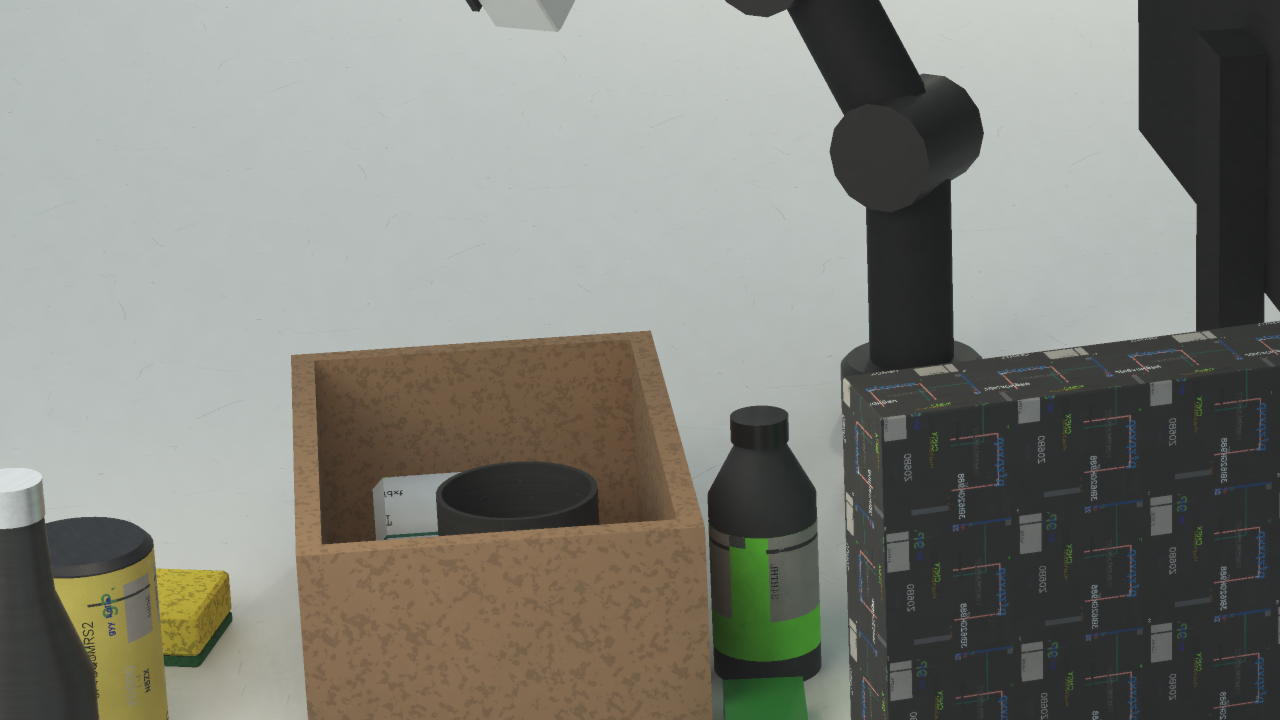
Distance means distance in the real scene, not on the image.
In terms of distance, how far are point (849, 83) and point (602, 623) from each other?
514 millimetres

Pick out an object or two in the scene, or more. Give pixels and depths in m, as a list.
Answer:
- bottle (764, 554): 2.138 m

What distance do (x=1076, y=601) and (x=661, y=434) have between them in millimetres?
460

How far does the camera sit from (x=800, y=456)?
247.8 centimetres

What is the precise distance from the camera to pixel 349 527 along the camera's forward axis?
7.694 feet

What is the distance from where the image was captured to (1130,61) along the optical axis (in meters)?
3.26

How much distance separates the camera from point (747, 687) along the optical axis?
6.918 feet

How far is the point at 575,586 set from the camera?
2.06 m

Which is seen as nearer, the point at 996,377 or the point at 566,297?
the point at 996,377

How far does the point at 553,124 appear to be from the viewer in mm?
3166

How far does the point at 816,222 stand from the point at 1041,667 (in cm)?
116.8

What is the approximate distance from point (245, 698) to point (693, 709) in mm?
249

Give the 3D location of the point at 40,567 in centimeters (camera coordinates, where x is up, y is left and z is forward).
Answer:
(-9.1, 26.3, 184.4)

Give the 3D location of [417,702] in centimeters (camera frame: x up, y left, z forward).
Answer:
(-16.9, 11.0, 207.1)

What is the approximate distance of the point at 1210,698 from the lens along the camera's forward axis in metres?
1.79

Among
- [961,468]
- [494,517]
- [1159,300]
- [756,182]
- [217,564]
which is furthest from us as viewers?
[756,182]

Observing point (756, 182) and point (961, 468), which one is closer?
point (961, 468)

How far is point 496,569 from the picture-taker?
205.2cm
